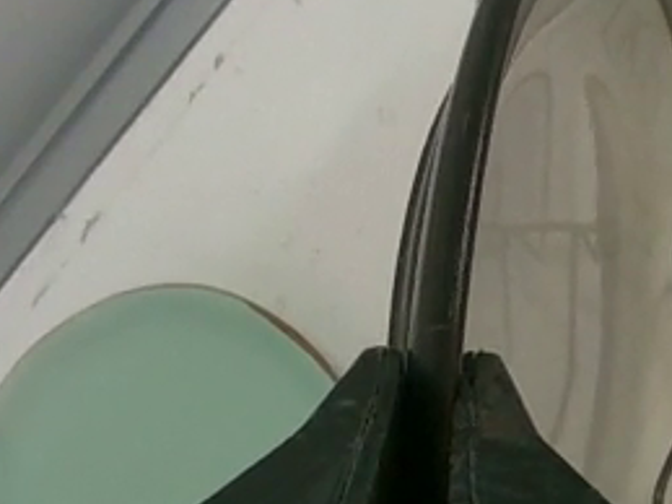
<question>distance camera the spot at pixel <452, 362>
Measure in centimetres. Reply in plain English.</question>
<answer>The depth of the spot at pixel <452, 362> is 13.0 centimetres.</answer>
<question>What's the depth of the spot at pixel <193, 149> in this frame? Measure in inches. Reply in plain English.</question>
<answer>The depth of the spot at pixel <193, 149> is 17.2 inches.</answer>
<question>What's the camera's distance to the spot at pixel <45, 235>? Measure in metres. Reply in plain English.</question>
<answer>The distance from the camera to the spot at pixel <45, 235> is 0.465 metres.</answer>
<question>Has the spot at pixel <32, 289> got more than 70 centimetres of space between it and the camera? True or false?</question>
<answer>false</answer>
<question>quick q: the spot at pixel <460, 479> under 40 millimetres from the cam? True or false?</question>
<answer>false</answer>
